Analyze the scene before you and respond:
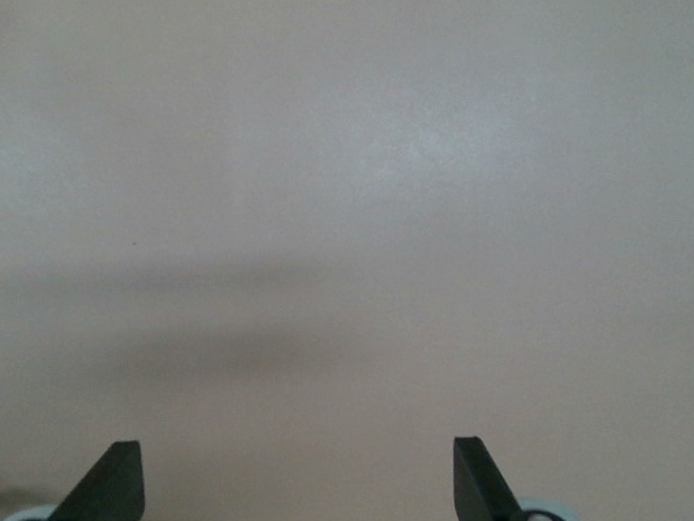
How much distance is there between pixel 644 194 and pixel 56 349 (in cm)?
68.7

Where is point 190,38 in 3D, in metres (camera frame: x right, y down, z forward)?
(-0.169, -0.239, 0.559)

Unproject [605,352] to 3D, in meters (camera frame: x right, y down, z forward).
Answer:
(0.297, 0.105, 0.612)

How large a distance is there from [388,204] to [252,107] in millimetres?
183

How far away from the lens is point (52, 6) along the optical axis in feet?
1.810

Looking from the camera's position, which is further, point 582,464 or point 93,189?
point 582,464

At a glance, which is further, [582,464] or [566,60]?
[582,464]

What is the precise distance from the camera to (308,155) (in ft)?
1.895

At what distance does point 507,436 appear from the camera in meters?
0.622

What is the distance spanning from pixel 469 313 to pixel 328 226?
0.187m

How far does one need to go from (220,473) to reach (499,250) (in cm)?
41.2

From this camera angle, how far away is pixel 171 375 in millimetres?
604

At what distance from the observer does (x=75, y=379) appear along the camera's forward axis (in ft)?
1.974

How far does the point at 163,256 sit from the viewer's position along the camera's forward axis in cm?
58.7

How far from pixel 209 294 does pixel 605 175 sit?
461mm

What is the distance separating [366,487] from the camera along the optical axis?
0.625 metres

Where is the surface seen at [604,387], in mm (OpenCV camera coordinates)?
(298, 147, 617)

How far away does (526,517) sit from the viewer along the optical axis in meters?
0.109

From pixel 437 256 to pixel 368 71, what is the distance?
21.6 cm

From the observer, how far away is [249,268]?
591mm
